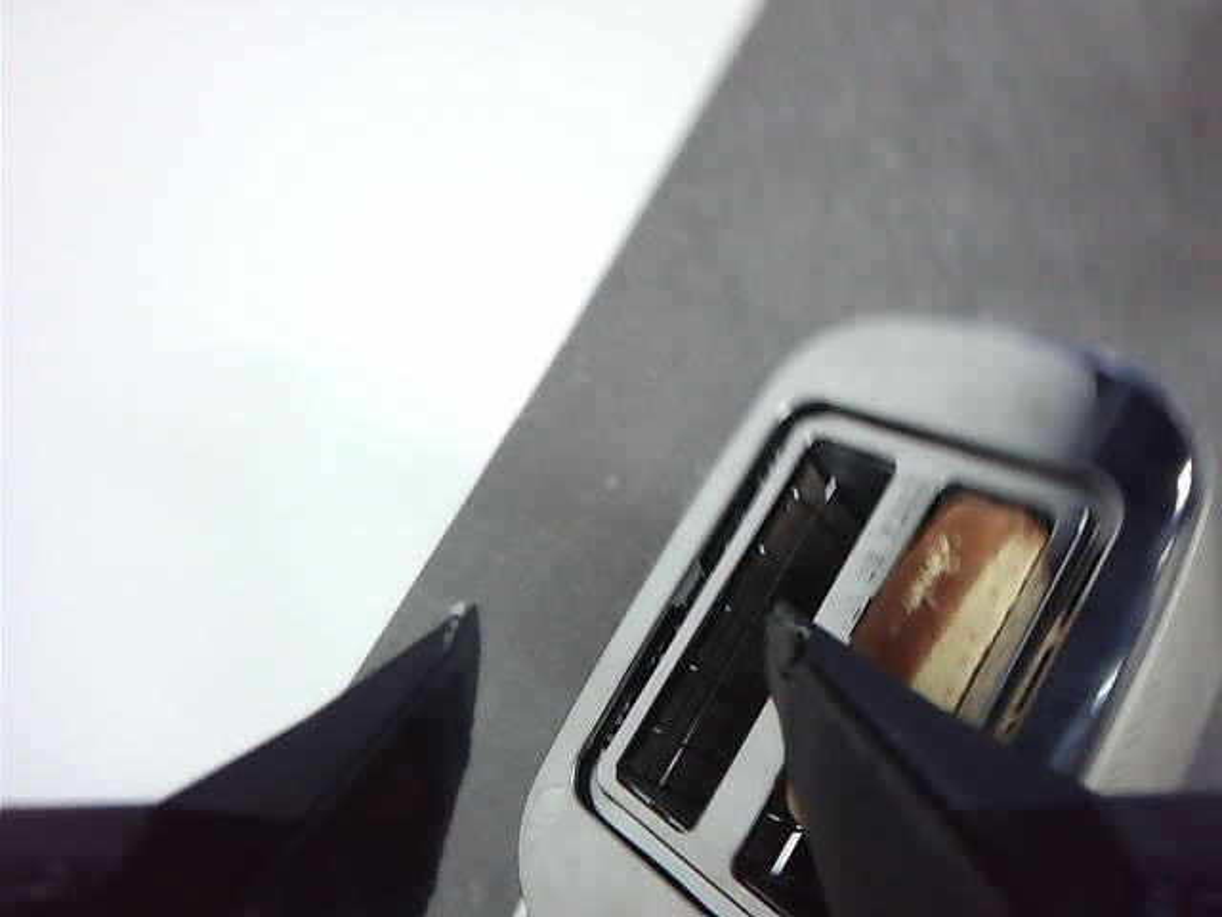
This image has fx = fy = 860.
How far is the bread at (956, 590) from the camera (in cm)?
26.3
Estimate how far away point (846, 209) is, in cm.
61.4
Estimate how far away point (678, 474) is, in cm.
58.4
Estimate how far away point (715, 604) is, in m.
0.32
